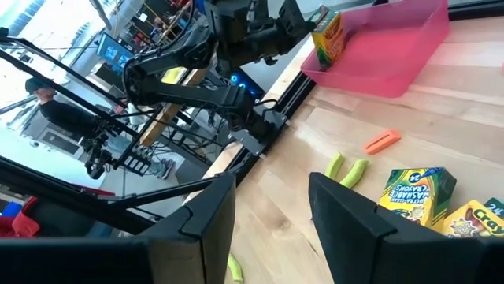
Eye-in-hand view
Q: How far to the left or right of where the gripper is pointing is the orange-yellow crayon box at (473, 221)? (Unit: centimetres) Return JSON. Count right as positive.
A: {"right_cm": 22.9}
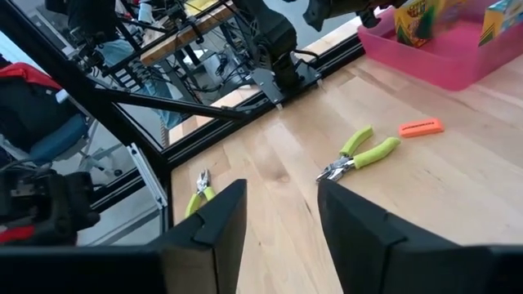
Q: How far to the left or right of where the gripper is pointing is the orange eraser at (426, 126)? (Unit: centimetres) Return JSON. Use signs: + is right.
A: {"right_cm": 23.5}
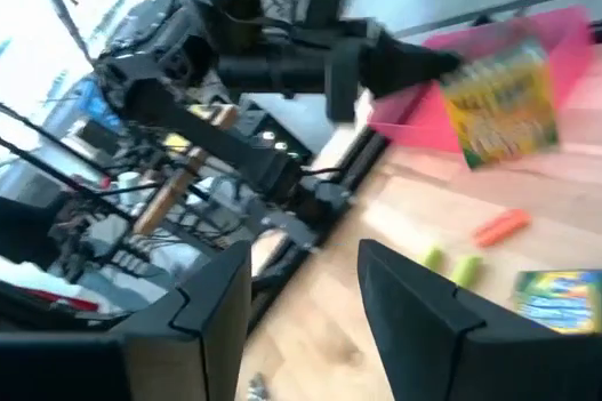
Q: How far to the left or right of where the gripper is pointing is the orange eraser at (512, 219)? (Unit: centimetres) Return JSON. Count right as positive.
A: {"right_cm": 24.4}
